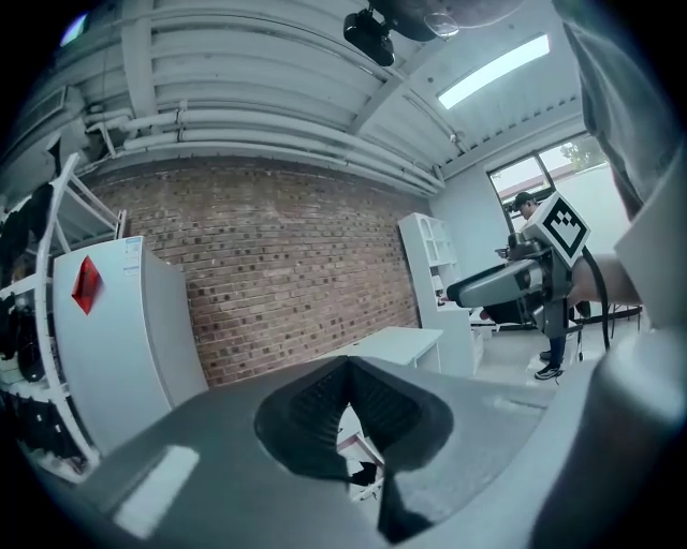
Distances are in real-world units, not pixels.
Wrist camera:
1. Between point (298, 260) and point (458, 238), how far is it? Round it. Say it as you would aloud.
eight feet
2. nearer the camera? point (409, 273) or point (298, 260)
point (298, 260)
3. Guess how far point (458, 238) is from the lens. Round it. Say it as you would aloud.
eight feet
